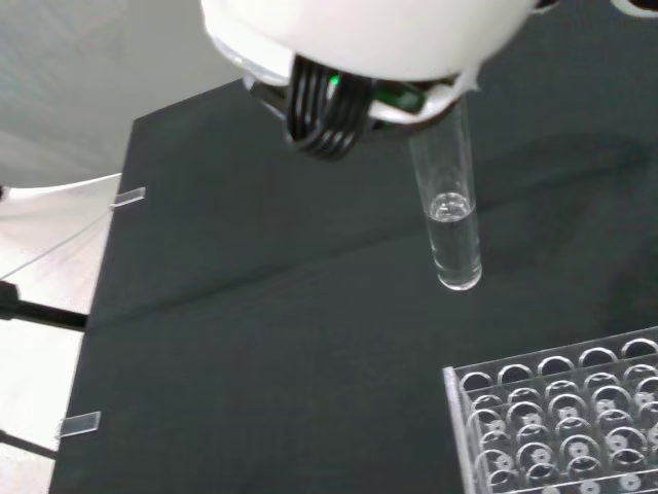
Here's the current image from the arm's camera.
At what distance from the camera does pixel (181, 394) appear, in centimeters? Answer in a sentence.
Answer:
The camera sees pixel (181, 394) at a depth of 57.6 centimeters.
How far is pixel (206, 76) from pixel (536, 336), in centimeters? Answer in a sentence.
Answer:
Pixel (536, 336) lies at a distance from pixel (206, 76) of about 109.5 centimeters.
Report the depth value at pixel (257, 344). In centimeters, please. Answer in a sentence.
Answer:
The scene depth at pixel (257, 344) is 57.3 centimeters.
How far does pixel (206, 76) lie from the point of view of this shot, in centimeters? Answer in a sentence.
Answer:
From the viewpoint of this photo, pixel (206, 76) is 138.0 centimeters away.
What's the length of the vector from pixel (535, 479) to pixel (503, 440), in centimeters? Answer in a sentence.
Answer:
Between pixel (535, 479) and pixel (503, 440), the distance is 3.1 centimeters.
